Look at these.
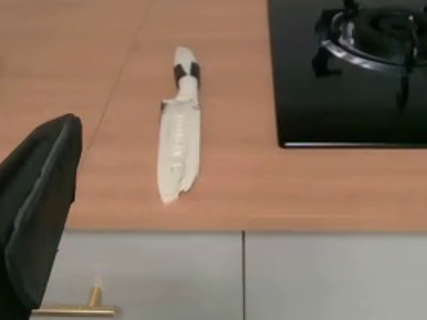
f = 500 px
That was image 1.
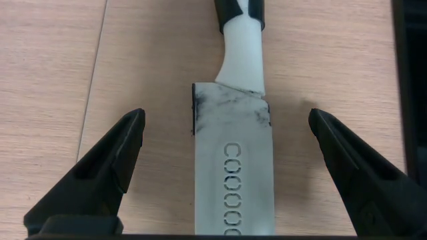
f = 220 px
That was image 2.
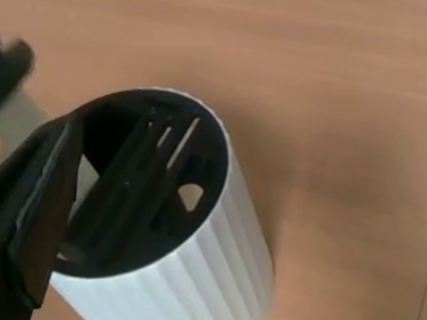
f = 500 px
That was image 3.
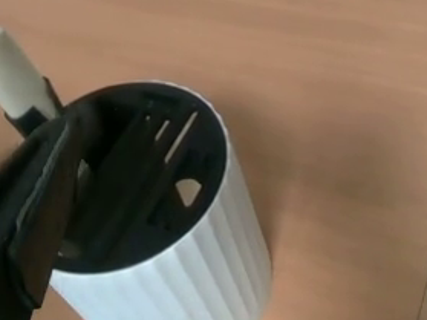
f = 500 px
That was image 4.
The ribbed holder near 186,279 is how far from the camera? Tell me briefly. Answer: 0.319 metres from the camera.
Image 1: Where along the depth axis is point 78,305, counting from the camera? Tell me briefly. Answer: Maybe 0.534 metres.
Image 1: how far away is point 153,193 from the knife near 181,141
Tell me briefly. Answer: ~0.065 metres
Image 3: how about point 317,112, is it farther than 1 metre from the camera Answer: no
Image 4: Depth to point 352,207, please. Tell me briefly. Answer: It's about 0.455 metres away.
